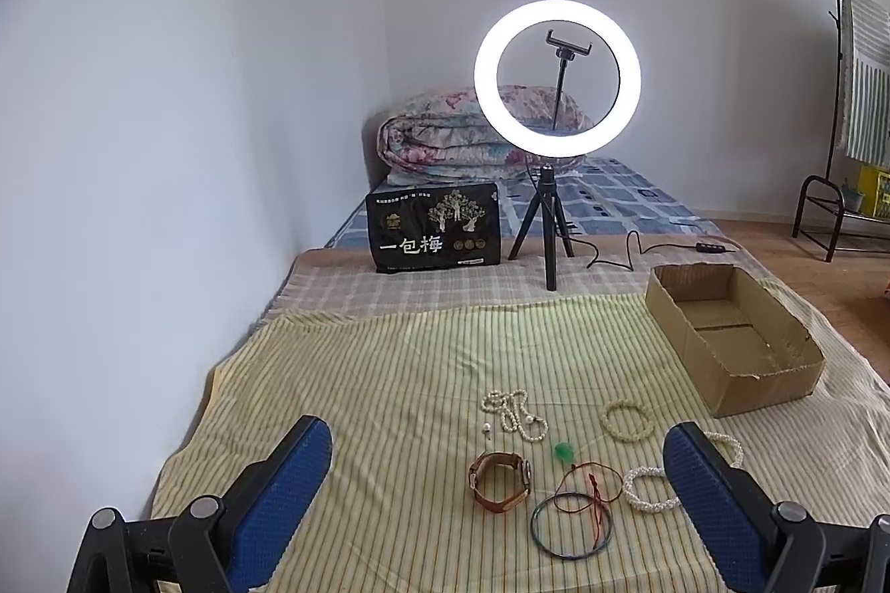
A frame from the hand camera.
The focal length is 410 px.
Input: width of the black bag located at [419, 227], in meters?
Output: 0.146 meters.
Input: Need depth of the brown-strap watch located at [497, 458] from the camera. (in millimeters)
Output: 367 millimeters.
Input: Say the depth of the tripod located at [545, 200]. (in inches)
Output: 26.1 inches.
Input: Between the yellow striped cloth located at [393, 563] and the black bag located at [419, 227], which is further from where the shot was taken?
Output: The black bag.
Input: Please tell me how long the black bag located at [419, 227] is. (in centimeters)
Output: 23.4 centimeters.
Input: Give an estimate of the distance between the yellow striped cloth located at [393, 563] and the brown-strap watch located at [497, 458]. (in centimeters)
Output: 13.9 centimeters.
